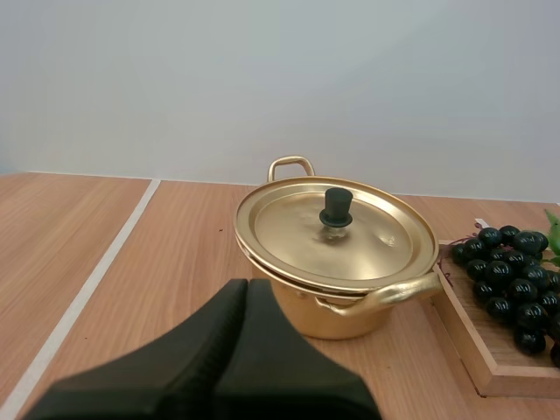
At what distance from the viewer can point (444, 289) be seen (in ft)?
1.000

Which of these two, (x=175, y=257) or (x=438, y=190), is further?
(x=438, y=190)

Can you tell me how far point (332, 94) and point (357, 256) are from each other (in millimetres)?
255

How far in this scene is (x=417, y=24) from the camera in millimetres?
392

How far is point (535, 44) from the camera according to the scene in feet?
1.330

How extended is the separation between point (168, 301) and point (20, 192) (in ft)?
0.966

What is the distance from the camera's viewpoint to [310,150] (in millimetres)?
475

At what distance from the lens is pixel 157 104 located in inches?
17.27

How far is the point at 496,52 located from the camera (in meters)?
0.409

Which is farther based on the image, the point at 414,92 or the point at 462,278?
the point at 414,92

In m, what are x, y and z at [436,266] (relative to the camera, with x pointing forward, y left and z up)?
(0.332, -0.147, -0.058)

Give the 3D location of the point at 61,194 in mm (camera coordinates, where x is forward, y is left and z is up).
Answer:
(437, 291, 17)

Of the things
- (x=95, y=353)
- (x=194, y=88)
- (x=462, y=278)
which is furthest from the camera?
(x=194, y=88)

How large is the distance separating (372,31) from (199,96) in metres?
0.224

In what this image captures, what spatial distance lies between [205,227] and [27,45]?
0.994 ft

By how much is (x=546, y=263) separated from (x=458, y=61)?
25.4 centimetres

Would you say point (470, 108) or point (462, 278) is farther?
point (470, 108)

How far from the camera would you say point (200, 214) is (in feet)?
1.390

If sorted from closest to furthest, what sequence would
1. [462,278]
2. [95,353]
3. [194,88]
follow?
1. [95,353]
2. [462,278]
3. [194,88]

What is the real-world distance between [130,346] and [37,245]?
0.181 m

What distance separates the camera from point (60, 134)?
457mm

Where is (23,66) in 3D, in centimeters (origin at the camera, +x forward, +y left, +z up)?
(41.3, 32.2, 17.3)

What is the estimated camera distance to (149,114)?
17.51 inches
